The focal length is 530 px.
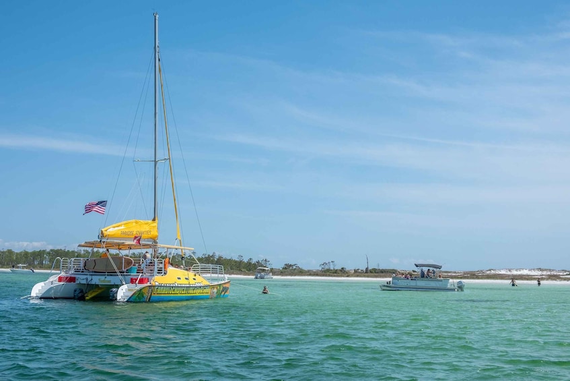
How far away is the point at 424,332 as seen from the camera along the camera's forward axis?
979 inches

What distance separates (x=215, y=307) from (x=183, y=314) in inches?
218

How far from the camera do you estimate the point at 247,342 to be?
67.1ft

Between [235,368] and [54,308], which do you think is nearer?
[235,368]

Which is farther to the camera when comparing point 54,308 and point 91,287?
point 91,287

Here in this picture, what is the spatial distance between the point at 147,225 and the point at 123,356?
20.8m

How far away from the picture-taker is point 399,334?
942 inches

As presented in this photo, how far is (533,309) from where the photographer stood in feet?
139

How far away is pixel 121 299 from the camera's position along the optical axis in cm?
3259

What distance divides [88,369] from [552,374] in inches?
531

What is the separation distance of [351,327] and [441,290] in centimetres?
4874

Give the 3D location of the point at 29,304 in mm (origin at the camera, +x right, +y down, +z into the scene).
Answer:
(-16038, 7133, 33156)

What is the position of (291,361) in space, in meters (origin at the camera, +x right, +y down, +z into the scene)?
(0.21, 5.39, 16.66)

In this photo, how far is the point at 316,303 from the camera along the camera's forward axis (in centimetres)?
4312

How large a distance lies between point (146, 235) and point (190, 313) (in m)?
8.84

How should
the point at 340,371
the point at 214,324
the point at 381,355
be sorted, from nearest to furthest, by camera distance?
the point at 340,371 < the point at 381,355 < the point at 214,324

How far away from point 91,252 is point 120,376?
23.2 m

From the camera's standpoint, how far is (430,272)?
74938 mm

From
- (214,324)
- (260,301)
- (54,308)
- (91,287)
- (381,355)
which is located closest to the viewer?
(381,355)

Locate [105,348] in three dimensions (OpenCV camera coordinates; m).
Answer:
(-6.17, 5.45, 18.22)

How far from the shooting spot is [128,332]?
71.9 ft

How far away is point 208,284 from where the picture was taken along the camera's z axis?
40.2 metres

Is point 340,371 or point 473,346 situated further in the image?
point 473,346
